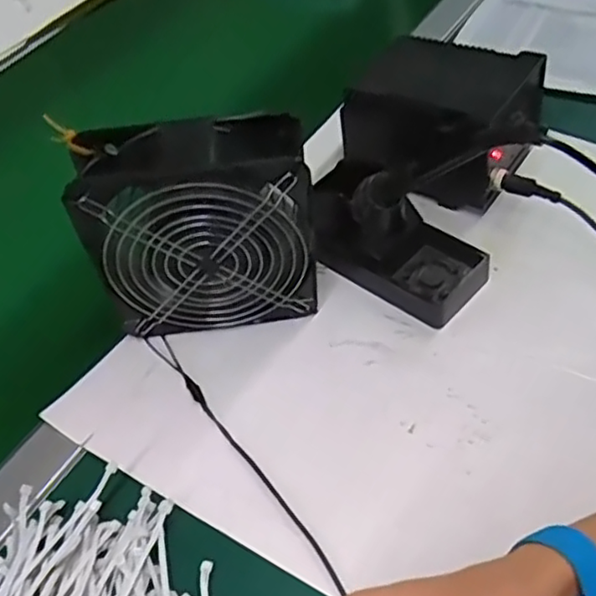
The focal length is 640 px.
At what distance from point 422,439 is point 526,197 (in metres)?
0.229

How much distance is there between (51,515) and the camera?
401 millimetres

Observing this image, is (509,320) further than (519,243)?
No

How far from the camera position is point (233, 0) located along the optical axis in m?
0.976

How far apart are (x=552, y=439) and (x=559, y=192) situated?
0.207m

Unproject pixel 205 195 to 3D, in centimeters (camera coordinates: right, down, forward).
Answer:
(-5.6, -6.1, 41.1)

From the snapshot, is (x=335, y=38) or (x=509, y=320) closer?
(x=509, y=320)

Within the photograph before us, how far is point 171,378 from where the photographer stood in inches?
18.72

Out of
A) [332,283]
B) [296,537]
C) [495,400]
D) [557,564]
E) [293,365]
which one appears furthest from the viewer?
[332,283]

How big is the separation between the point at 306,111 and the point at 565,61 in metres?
0.392

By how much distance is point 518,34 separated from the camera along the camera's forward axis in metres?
0.768

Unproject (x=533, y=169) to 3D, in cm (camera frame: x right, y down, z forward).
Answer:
(19.1, -10.2, 52.5)

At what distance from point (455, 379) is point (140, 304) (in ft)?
0.767

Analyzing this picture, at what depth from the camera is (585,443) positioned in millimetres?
405

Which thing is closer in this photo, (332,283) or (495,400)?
(495,400)

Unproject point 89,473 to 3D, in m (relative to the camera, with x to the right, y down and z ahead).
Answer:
(-0.142, 0.121, 0.434)

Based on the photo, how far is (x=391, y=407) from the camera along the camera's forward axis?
447 millimetres

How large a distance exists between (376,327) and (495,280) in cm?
10.6

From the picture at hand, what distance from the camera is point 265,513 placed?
399 millimetres

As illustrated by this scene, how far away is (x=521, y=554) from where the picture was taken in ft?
0.934

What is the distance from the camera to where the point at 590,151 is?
23.63 inches

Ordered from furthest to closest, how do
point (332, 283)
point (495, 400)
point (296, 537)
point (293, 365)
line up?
point (332, 283), point (293, 365), point (495, 400), point (296, 537)

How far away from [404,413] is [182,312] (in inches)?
7.12
